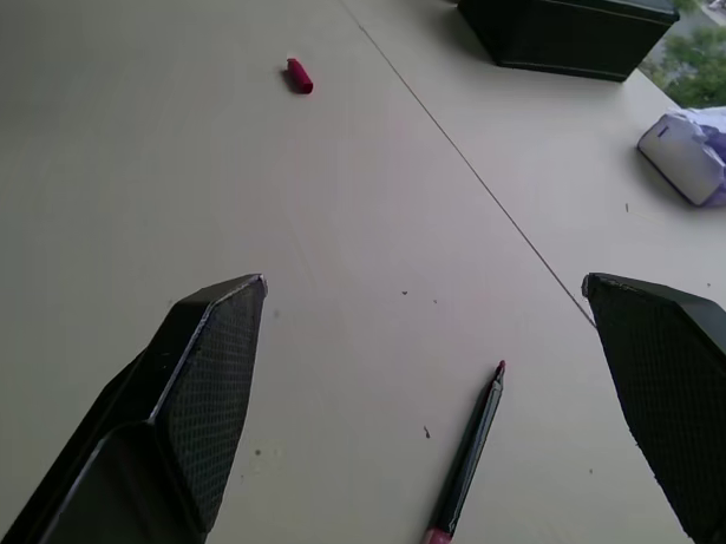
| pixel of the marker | 465,463 |
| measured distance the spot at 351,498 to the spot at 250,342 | 14.1 cm. |
